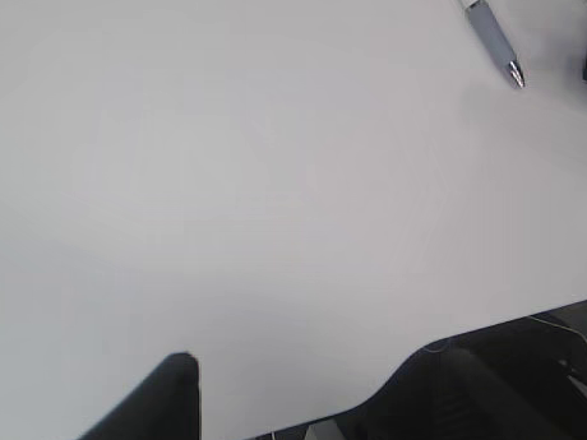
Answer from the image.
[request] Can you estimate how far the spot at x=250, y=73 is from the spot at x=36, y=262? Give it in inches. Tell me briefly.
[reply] 6.1 inches or so.
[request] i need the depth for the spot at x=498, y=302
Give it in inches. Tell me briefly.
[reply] Looks like 14.3 inches.
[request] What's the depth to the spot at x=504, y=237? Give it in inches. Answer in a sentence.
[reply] It's about 14.4 inches away.
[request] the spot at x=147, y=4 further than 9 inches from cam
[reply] yes
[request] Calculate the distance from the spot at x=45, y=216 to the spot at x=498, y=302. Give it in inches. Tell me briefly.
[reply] Around 10.1 inches, point to point.
